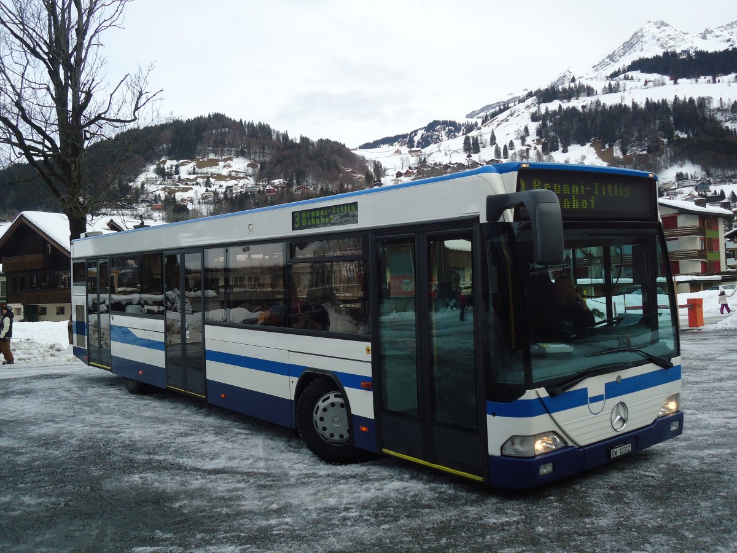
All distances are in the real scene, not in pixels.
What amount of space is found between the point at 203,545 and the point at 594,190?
4.15m

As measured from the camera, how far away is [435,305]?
17.0 feet

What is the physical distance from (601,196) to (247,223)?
4230mm

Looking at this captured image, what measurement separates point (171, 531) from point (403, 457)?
1999mm

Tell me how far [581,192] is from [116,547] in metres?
4.51

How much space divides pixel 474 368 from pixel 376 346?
1138 millimetres

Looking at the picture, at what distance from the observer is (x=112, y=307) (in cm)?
1120

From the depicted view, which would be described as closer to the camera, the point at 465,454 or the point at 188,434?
the point at 465,454

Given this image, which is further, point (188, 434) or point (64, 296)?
point (64, 296)

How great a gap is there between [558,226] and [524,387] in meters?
1.23

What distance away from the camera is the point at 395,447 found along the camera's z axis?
5531 millimetres

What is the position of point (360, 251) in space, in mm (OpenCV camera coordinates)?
(-80, -240, 5941)

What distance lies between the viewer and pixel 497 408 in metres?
4.65

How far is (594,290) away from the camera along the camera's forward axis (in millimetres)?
5121

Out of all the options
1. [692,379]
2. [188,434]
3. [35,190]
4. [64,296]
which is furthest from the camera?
[64,296]

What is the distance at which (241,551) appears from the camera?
14.0 ft

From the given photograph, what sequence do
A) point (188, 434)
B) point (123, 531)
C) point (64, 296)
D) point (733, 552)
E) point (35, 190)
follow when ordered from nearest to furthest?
point (733, 552), point (123, 531), point (188, 434), point (35, 190), point (64, 296)

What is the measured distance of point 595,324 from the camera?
199 inches

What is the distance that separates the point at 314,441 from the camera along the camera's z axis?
6.48 m

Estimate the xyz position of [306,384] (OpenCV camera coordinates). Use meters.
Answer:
(-0.68, 1.19, 6.76)

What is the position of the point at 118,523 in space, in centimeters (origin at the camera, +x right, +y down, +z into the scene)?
(-198, 196, 488)

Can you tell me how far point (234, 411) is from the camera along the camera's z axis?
8.73m

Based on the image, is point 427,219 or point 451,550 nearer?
point 451,550
